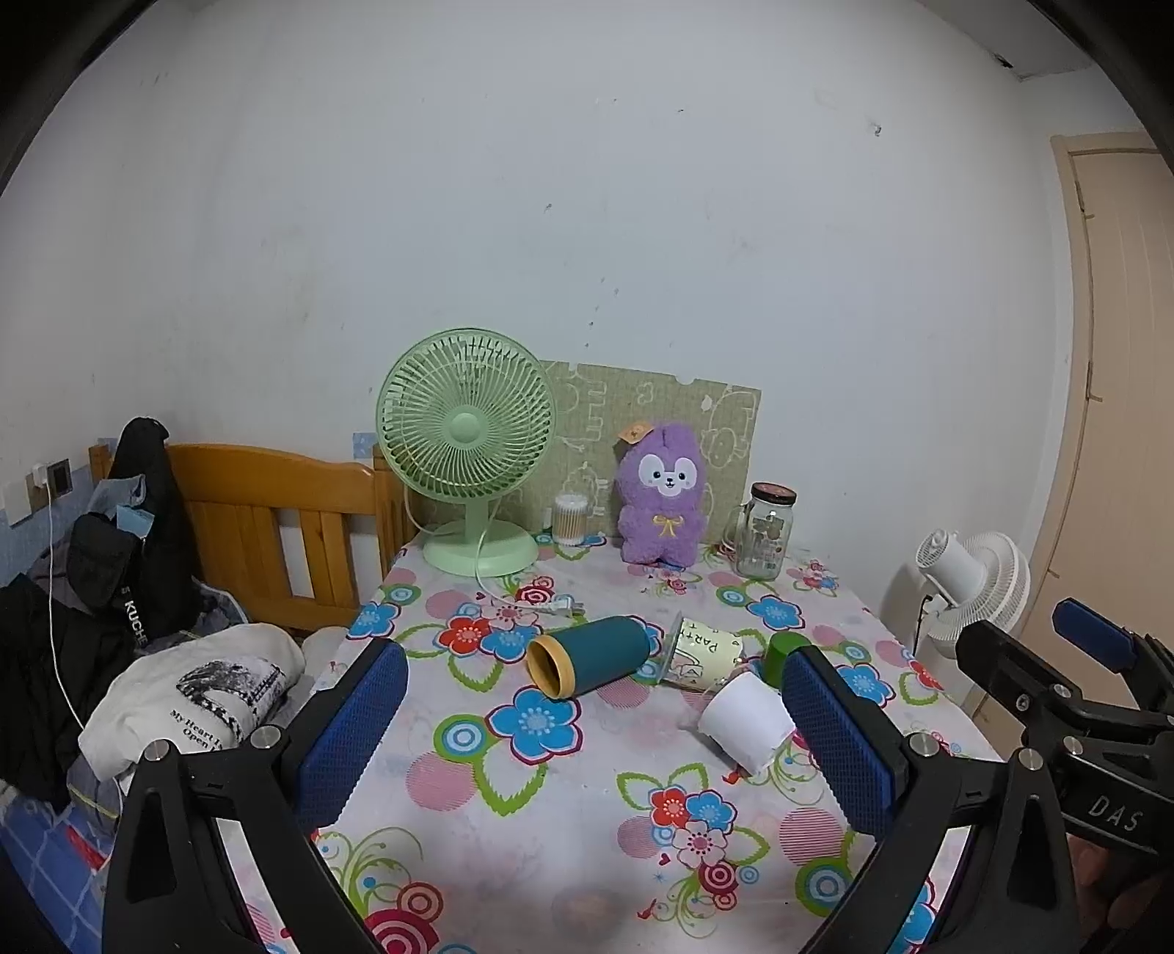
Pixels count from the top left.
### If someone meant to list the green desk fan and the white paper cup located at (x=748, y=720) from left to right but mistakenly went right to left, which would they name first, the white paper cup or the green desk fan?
The white paper cup

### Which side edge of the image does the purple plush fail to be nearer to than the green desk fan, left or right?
Left

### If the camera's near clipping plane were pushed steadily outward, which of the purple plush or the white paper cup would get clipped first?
The white paper cup

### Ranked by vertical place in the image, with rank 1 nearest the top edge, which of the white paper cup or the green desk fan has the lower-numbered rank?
The green desk fan

